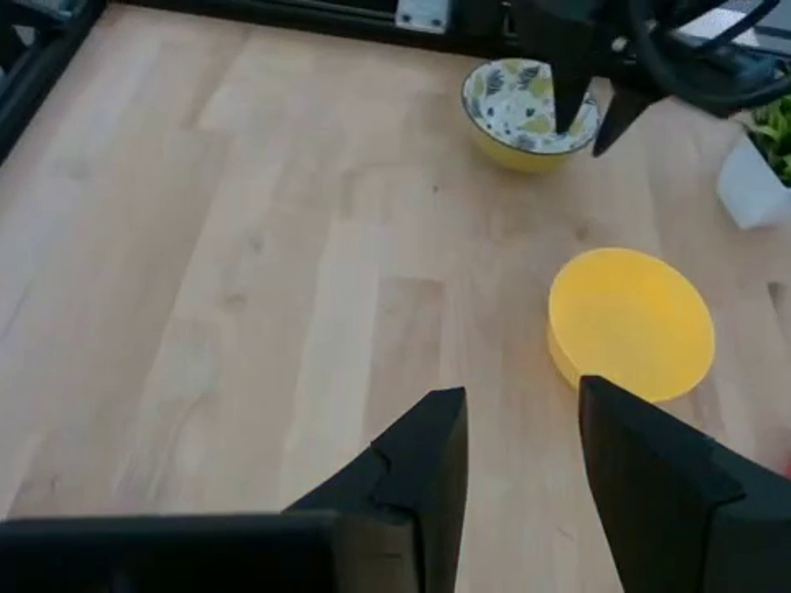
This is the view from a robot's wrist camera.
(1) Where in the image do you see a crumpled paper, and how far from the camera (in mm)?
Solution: No crumpled paper visible.
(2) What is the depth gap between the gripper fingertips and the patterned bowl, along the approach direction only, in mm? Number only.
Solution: 437
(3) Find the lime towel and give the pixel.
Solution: Can't see any lime towel.
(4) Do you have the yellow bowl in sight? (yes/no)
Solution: Yes.
